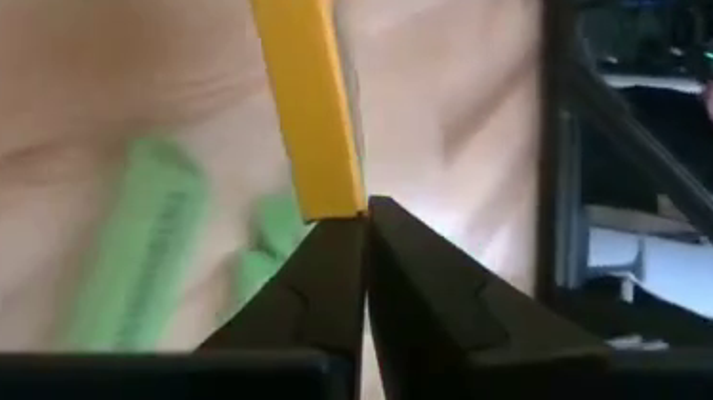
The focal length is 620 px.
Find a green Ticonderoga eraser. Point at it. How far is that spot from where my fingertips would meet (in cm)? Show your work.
Where the fingertips would meet: at (368, 221), depth ≈ 11.0 cm
Green Ticonderoga eraser: at (147, 237), depth ≈ 14.6 cm
Forward = object depth - fingertip depth = 14.6 - 11.0 = 3.6 cm
Right of the fingertips ≈ -4.9 cm
Down from the fingertips ≈ 1.0 cm
Straight-line distance = √(forward² + right² + down²) = √(3.6² + (-4.9)² + 1.0²) = 6.2 cm
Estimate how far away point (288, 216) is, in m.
0.20
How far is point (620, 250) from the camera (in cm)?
310.1
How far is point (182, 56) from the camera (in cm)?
16.2
